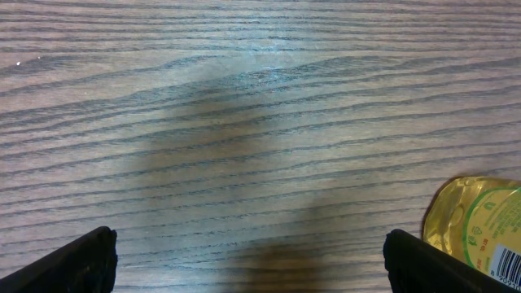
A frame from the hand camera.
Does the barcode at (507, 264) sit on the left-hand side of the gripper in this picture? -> no
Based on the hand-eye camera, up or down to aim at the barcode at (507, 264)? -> down
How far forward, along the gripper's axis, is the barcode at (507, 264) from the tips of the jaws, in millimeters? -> 14 mm
